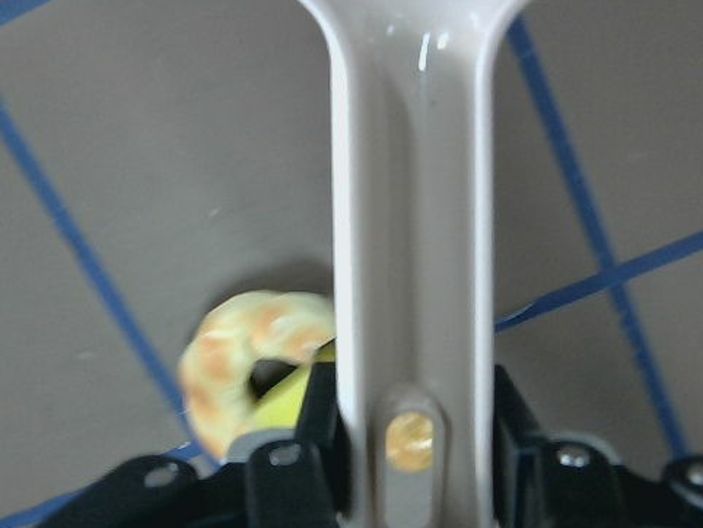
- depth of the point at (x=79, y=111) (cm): 29.7
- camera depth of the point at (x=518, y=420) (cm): 12.8
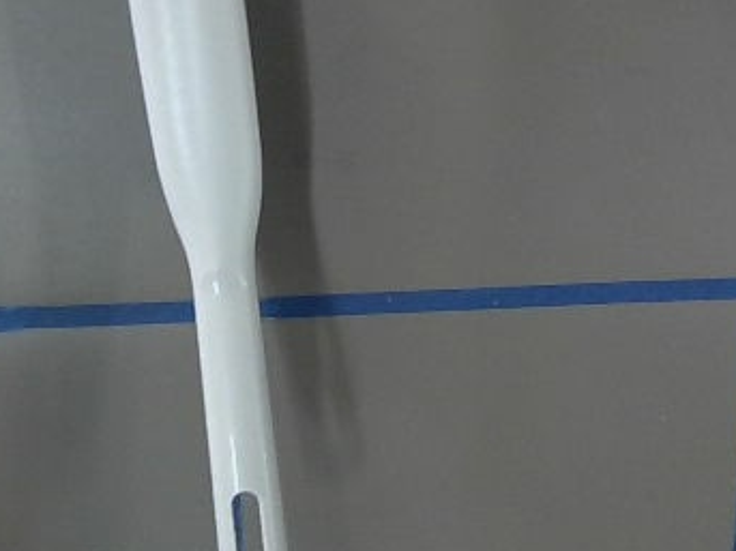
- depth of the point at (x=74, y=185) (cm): 40.1
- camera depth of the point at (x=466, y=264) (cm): 42.8
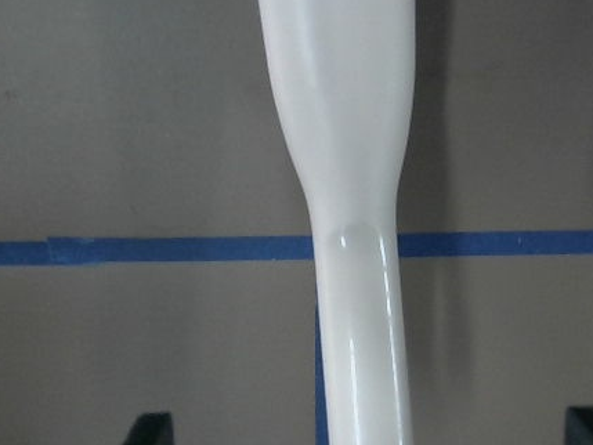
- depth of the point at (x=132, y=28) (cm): 20.4
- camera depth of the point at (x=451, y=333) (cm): 25.0
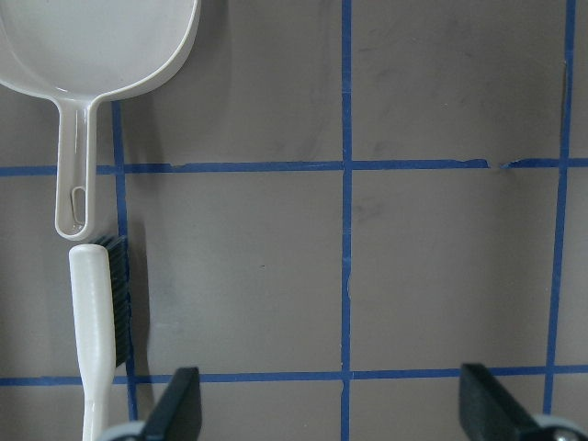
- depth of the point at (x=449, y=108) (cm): 45.3
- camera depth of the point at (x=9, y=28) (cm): 41.3
